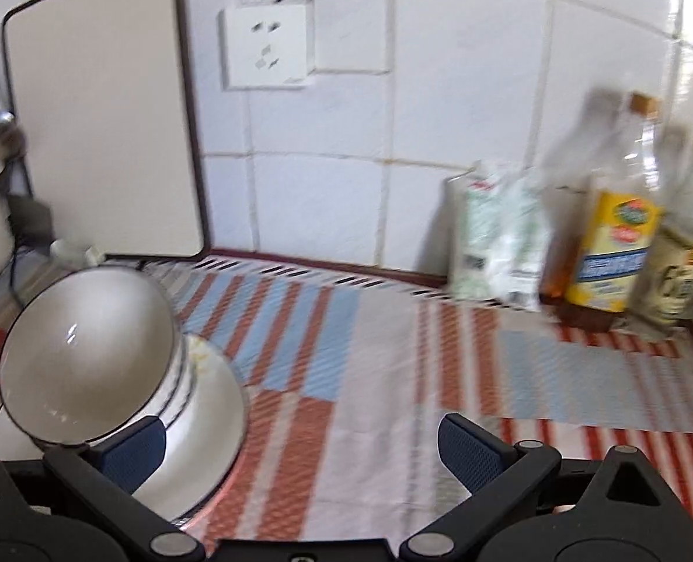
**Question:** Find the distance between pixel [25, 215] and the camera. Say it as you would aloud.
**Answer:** fifty centimetres

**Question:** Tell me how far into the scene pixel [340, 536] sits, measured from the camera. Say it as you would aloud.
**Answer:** twenty-five centimetres

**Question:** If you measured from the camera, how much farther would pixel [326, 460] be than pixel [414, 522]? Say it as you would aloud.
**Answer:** four centimetres

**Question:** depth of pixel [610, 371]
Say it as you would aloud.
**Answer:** thirty-eight centimetres

